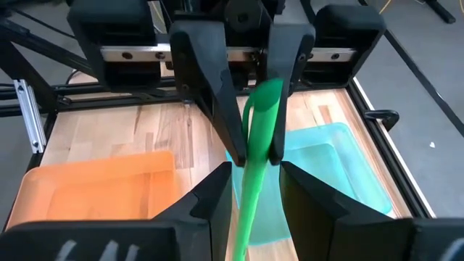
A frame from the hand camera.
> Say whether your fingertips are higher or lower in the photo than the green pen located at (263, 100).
lower
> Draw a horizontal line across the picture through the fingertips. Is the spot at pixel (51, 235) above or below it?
below
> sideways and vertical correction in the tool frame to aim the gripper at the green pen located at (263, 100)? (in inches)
right 0.1 in, up 1.2 in
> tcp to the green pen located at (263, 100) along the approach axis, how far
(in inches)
0.6 in
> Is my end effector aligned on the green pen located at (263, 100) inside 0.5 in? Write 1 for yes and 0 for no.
0
